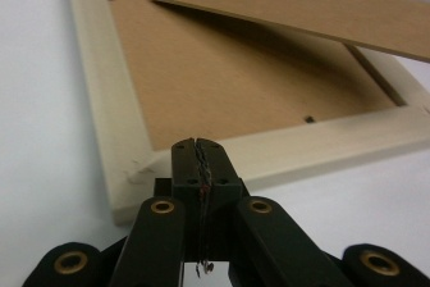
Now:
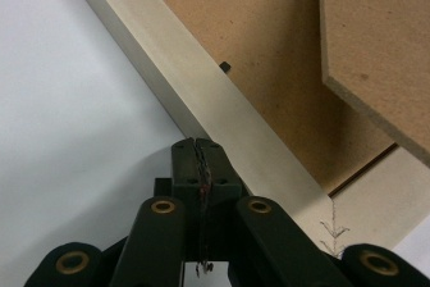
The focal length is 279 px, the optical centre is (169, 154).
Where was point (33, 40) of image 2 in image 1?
out of view
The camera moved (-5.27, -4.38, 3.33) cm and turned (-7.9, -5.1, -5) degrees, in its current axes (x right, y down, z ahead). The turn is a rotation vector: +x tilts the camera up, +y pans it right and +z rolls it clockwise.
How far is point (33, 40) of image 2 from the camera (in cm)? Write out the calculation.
Same point in image 1: out of view, so can't triangulate
Estimated depth: about 13.4 cm
